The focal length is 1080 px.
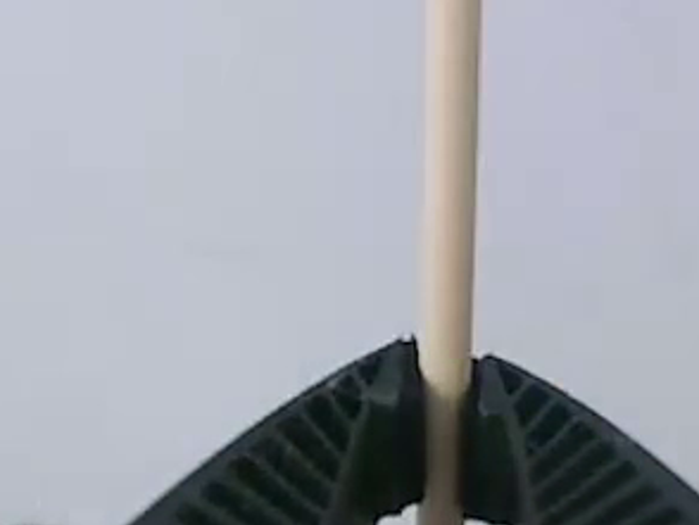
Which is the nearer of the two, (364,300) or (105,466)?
(364,300)

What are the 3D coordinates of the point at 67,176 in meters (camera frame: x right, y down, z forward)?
(-0.115, -0.036, 0.460)

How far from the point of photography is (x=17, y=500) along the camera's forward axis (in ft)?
2.152

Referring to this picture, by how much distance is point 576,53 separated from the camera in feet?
1.015

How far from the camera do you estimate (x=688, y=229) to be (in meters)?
0.330

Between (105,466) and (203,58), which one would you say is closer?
(203,58)

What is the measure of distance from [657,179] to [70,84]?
228mm

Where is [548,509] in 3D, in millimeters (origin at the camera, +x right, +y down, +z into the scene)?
(18, 23, 100)

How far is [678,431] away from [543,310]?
0.066 meters

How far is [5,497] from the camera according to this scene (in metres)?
0.659

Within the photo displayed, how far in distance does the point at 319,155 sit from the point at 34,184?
147 mm

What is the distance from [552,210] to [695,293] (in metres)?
0.054

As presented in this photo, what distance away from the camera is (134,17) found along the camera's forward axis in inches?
15.24

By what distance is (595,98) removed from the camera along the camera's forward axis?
1.038 ft

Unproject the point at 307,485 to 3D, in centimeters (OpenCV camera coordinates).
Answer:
(-0.4, 2.1, 10.6)

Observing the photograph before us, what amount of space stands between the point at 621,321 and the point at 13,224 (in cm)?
27.5

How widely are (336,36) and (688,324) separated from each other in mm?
151

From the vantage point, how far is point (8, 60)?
1.411ft

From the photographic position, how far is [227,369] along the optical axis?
19.60 inches

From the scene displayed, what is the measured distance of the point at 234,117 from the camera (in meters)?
0.396
